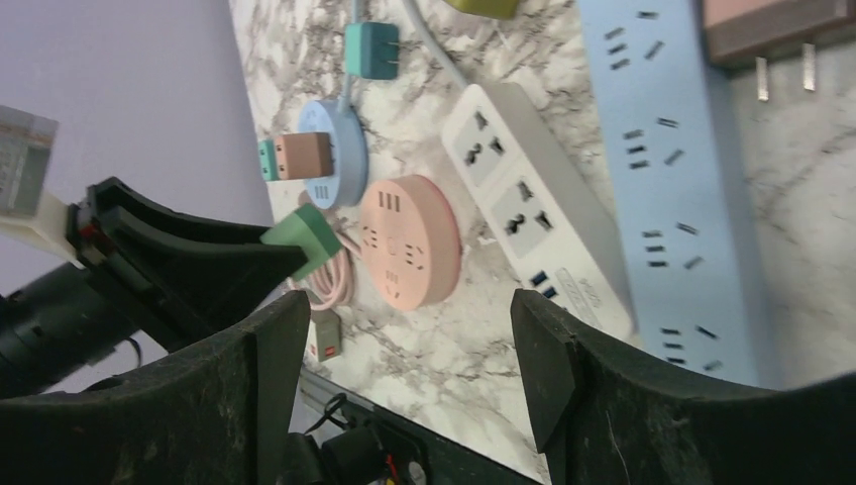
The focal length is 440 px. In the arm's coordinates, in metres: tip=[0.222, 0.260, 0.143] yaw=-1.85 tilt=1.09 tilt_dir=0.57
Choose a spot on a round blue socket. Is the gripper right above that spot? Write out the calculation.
Round blue socket: pixel (337, 189)
Where the gripper would land: (593, 252)
Error right in the picture ~ -0.276 m
Error up in the picture ~ 0.003 m
Picture right, in the arm's axes = (cos(yaw), sin(yaw)) = (cos(-1.85), sin(-1.85)) = (-0.276, -0.961)
Picture up, in the arm's axes = (-sin(yaw), cos(yaw)) = (0.961, -0.276)
Move = error right * picture right + error up * picture up = -0.276 * (-0.276, -0.961) + 0.003 * (0.961, -0.276) = (0.079, 0.264) m
Goal = tip + move = (0.222, 0.260) + (0.079, 0.264) = (0.301, 0.524) m
Distance to move = sqrt(0.079**2 + 0.264**2) = 0.276 m
Lined up (within 0.02 m)? 0.276 >= 0.02, so no
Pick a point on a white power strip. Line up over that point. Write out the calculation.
White power strip: pixel (551, 222)
Where the gripper would land: (593, 252)
Error right in the picture ~ -0.024 m
Error up in the picture ~ 0.011 m
Picture right, in the arm's axes = (cos(yaw), sin(yaw)) = (cos(-1.85), sin(-1.85)) = (-0.276, -0.961)
Picture up, in the arm's axes = (-sin(yaw), cos(yaw)) = (0.961, -0.276)
Move = error right * picture right + error up * picture up = -0.024 * (-0.276, -0.961) + 0.011 * (0.961, -0.276) = (0.017, 0.020) m
Goal = tip + move = (0.222, 0.260) + (0.017, 0.020) = (0.239, 0.280) m
Distance to move = sqrt(0.017**2 + 0.020**2) = 0.026 m
Already lined up (within 0.02 m)? 0.026 >= 0.02, so no
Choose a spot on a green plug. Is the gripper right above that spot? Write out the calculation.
Green plug: pixel (304, 231)
Where the gripper would land: (593, 252)
Error right in the picture ~ -0.183 m
Error up in the picture ~ -0.013 m, ignoring height (the point only appears above the landing spot because of the viewpoint)
Picture right, in the arm's axes = (cos(yaw), sin(yaw)) = (cos(-1.85), sin(-1.85)) = (-0.276, -0.961)
Picture up, in the arm's axes = (-sin(yaw), cos(yaw)) = (0.961, -0.276)
Move = error right * picture right + error up * picture up = -0.183 * (-0.276, -0.961) + (-0.013) * (0.961, -0.276) = (0.038, 0.179) m
Goal = tip + move = (0.222, 0.260) + (0.038, 0.179) = (0.260, 0.439) m
Distance to move = sqrt(0.038**2 + 0.179**2) = 0.183 m
Lined up (within 0.02 m)? 0.183 >= 0.02, so no
